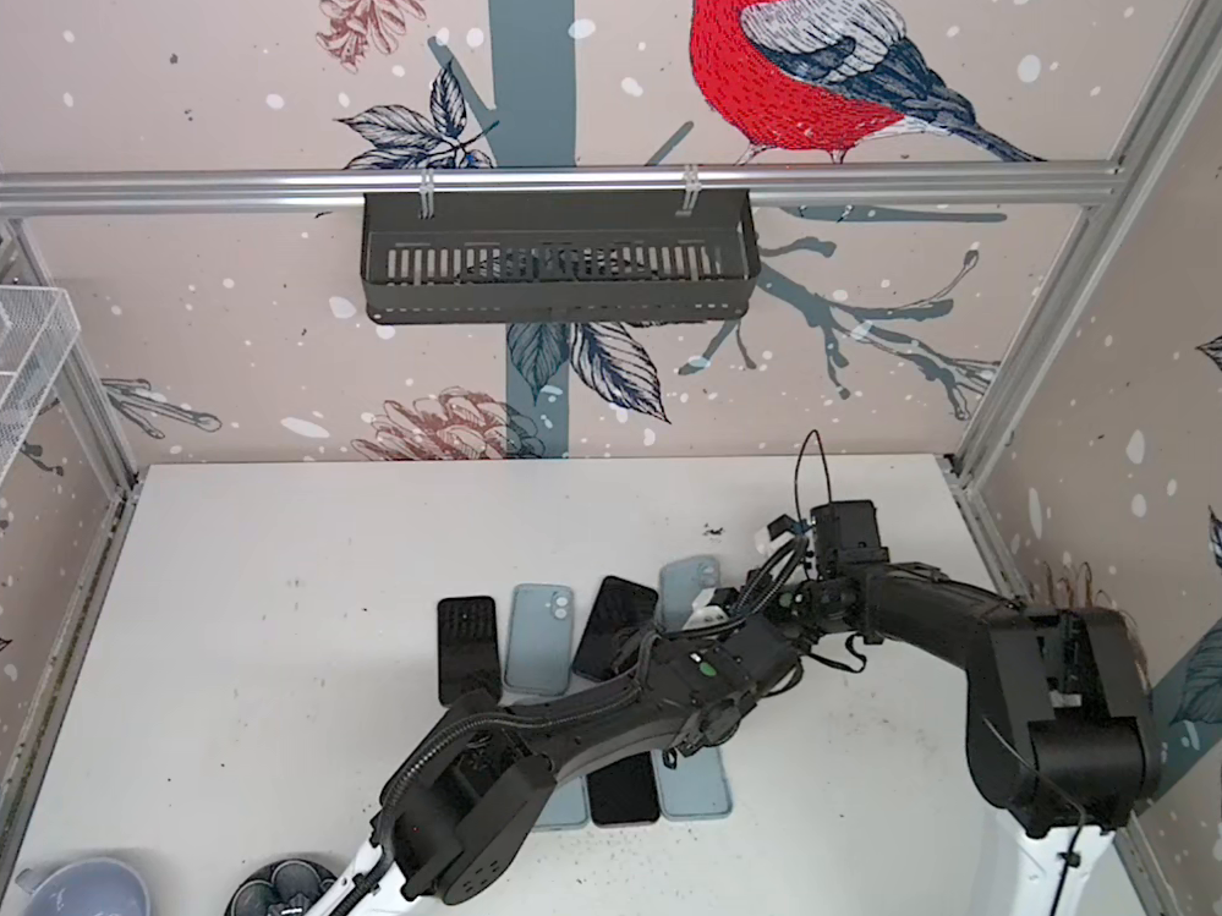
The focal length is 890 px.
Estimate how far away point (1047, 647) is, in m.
0.605
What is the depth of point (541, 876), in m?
0.879
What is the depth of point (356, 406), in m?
1.230
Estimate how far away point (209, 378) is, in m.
1.192
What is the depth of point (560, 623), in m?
1.075
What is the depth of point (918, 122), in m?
0.948
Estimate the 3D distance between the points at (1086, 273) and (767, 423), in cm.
40.0
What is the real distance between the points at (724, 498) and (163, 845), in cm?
82.3
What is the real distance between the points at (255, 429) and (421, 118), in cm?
49.5
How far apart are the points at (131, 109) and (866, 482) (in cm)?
101.5
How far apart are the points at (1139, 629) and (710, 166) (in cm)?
67.9
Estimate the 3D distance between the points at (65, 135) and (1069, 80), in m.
1.039
